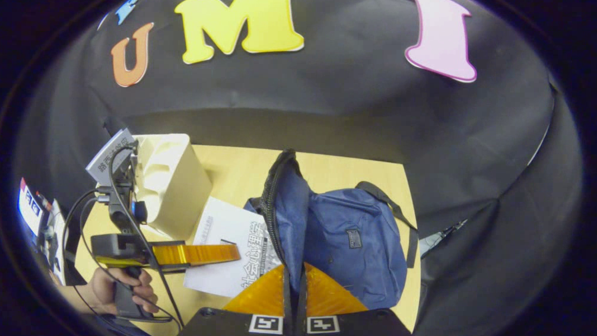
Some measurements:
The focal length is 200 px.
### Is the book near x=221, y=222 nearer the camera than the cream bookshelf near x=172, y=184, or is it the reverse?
book

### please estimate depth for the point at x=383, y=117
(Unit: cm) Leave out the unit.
44.6

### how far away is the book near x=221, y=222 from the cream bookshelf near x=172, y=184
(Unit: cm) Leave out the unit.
21.0

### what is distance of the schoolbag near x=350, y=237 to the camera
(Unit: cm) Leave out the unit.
38.0

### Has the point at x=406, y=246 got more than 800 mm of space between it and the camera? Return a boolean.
False

